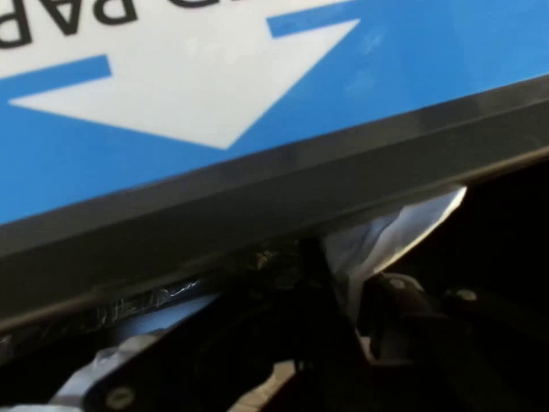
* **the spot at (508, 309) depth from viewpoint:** 11.8 centimeters
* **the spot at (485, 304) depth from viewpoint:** 12.0 centimeters
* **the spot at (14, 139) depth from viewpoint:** 10.3 centimeters
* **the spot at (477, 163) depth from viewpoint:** 12.1 centimeters
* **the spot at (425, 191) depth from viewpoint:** 11.9 centimeters
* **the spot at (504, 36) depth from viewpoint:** 13.3 centimeters
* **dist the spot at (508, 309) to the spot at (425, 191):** 3.9 centimeters
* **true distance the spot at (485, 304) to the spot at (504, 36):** 8.1 centimeters
